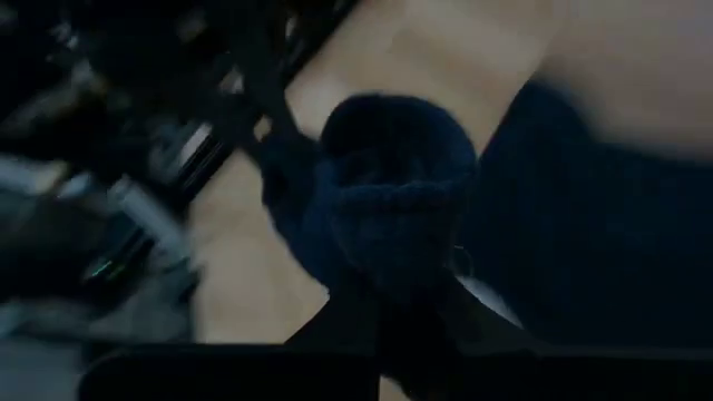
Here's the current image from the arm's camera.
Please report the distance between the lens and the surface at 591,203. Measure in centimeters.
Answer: 21.9 centimeters.
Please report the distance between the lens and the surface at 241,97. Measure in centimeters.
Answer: 14.5 centimeters.
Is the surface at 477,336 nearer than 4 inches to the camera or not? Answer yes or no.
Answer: Yes.
